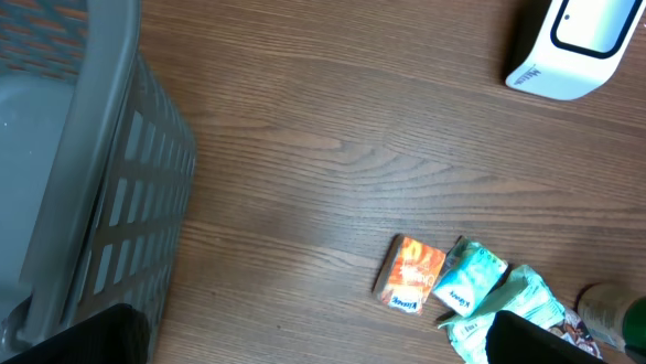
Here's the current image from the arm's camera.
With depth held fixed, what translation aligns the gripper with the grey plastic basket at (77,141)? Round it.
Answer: Left 8 cm, then up 4 cm
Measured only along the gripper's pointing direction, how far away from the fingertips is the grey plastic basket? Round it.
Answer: ~4 cm
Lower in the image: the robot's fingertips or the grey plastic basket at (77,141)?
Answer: The robot's fingertips
